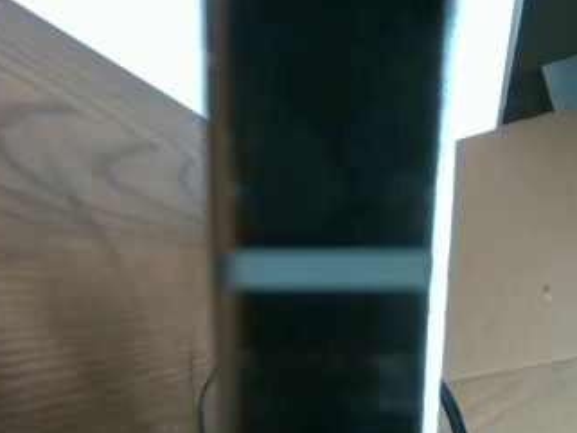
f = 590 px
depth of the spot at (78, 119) About 44.4 cm from the camera.
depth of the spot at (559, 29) About 216.1 cm from the camera.
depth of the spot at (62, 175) About 40.8 cm from the camera.
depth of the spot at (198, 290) About 56.2 cm from the camera.
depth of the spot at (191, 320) About 53.5 cm from the camera.
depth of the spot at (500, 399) About 95.8 cm from the camera.
